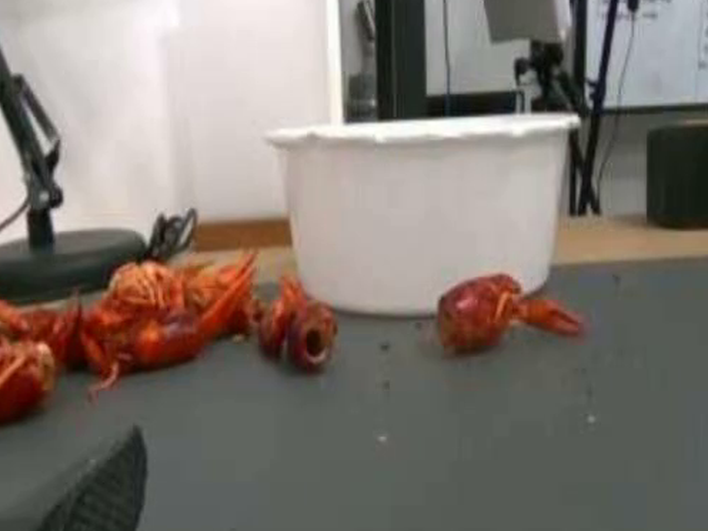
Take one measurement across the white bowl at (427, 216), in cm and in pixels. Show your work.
True size: about 18.4 cm
Edge pixels: (291, 224), (560, 209)
Size in the image = sqrt((560 - 291)^2 + (224 - 209)^2) = 269 px
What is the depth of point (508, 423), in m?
0.307
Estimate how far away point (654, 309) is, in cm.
44.3
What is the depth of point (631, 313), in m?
0.439
